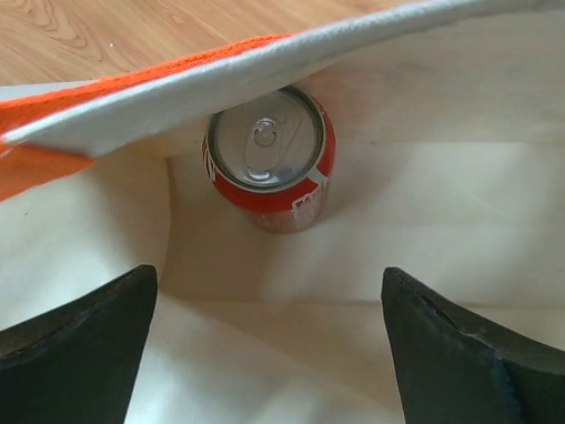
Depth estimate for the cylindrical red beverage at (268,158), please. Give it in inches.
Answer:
Close to 7.6 inches.
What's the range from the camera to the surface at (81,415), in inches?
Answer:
About 3.8 inches from the camera.
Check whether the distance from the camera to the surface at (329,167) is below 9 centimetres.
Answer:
No
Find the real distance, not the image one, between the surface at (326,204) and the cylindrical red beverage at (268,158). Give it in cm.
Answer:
I get 11.7 centimetres.
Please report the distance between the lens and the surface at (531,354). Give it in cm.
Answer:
Looks like 7.5 centimetres.
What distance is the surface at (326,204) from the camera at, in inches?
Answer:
Approximately 11.9 inches.
